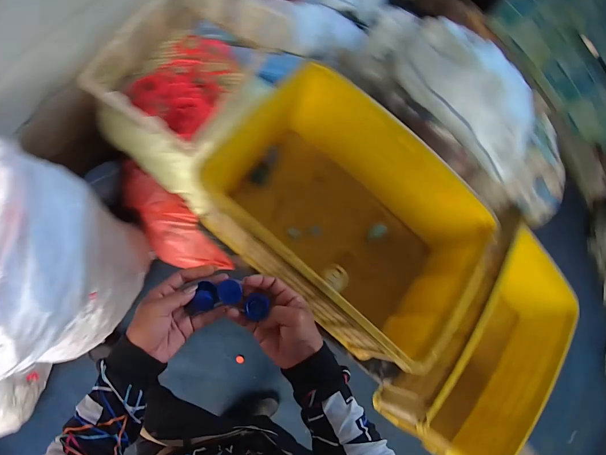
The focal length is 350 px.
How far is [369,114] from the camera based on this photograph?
83.1 cm

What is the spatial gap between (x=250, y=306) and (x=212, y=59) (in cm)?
80.6

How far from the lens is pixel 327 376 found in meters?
0.41

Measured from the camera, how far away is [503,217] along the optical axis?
3.341 feet

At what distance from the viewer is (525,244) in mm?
860

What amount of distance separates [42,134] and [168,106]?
16.66 inches

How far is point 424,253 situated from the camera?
44.16 inches

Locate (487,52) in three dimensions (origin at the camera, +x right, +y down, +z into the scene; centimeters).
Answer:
(60.2, -50.8, 87.1)

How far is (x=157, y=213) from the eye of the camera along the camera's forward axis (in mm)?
1136

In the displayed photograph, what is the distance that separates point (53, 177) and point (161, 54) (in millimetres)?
526

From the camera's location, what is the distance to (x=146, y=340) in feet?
1.17

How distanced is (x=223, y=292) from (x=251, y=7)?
34.80 inches

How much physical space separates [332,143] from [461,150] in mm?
452

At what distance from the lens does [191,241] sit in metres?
1.22

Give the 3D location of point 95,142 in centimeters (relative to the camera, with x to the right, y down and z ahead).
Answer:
(-72.0, -30.9, 105.5)

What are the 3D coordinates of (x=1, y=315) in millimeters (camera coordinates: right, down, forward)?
(-508, 161, 426)

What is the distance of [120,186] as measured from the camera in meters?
1.16

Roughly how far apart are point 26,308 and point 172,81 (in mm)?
678
